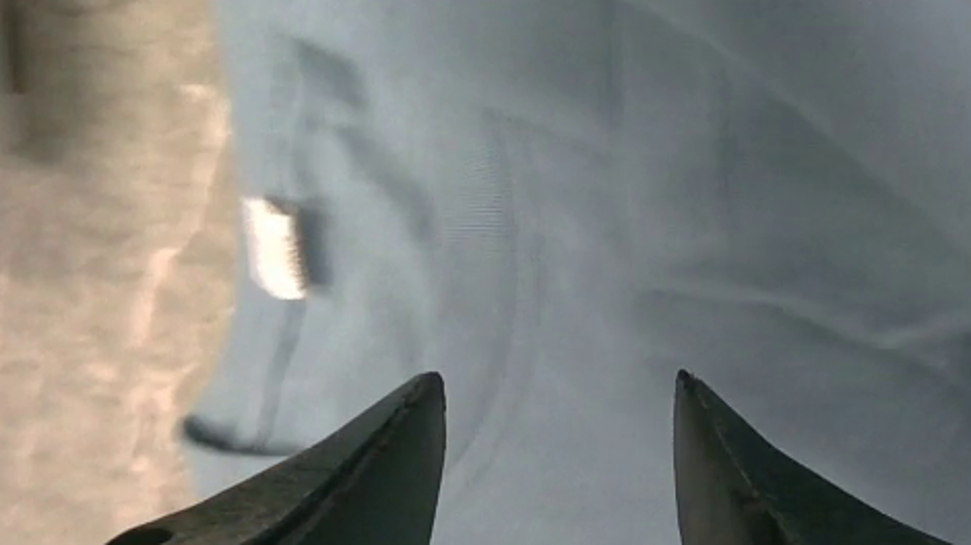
What lateral correction lines the TCP up with the white neck tag at (279,248) (cm)? Round it. Don't use digits.

left by eight centimetres

how far in front of the tool tip is the white neck tag at (279,248), along the approach
(Unit: cm) Round it. Don't use digits.

seven centimetres

